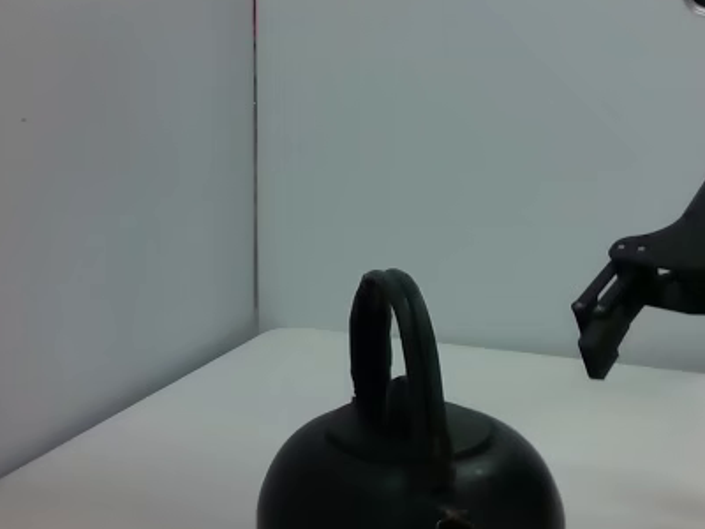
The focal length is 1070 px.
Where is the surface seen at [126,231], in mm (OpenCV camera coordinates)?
(-157, -23, 738)

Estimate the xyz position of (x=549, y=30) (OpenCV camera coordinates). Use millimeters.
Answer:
(148, -177, 822)

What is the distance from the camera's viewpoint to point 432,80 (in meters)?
0.861

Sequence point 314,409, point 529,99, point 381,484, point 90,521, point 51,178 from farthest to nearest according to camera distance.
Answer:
point 529,99 → point 314,409 → point 51,178 → point 90,521 → point 381,484

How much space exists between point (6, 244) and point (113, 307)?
12.6 cm

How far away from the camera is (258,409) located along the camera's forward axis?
0.750m

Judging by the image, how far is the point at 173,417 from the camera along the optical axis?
737 millimetres

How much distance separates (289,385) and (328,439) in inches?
14.15

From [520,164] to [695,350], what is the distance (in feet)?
0.640

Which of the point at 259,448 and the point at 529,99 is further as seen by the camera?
the point at 529,99

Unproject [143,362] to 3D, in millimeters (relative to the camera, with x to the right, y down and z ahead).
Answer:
(-153, 72, 779)

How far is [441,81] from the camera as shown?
2.818ft

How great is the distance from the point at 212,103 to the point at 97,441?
11.39 inches

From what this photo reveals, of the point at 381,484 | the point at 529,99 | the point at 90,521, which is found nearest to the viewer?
the point at 381,484

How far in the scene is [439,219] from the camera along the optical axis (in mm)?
888

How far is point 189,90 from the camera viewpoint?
0.801 meters

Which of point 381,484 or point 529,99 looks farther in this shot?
point 529,99

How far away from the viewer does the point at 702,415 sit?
74.3 centimetres

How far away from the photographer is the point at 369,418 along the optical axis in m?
0.455

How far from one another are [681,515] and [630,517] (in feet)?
0.091

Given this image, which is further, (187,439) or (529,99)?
(529,99)

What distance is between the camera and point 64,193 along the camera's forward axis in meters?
0.668

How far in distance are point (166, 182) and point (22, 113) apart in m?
0.174
